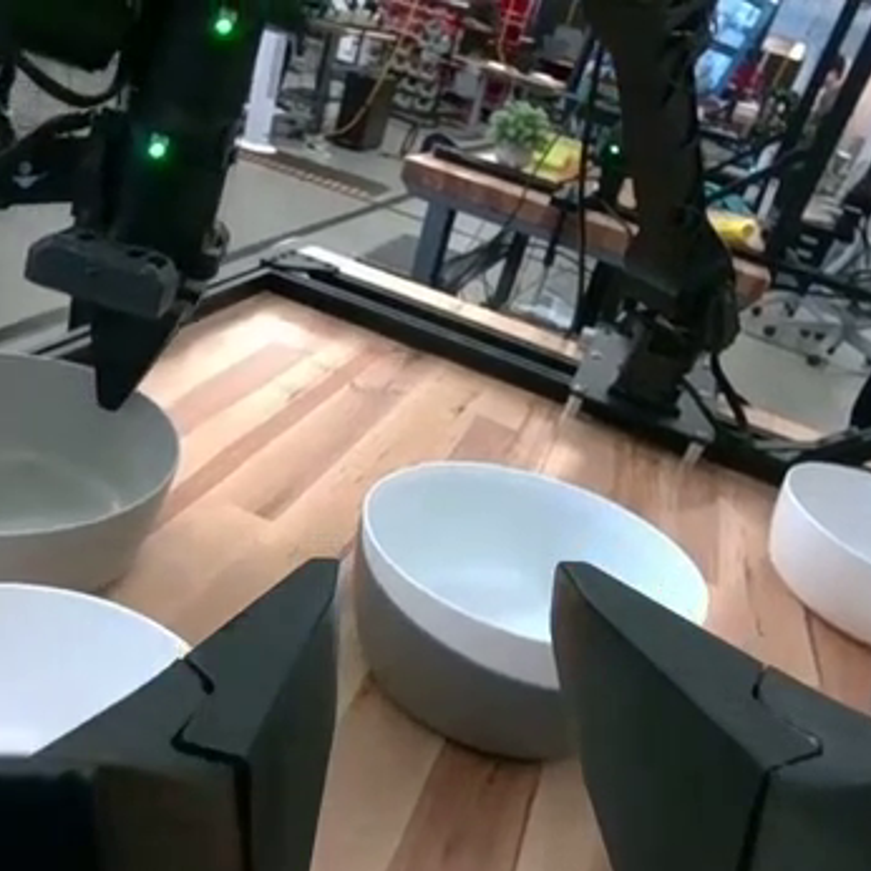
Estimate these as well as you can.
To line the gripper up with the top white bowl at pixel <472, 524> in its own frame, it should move 1.3 in right and 4.8 in down.
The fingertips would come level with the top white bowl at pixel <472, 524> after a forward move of 11.5 in.
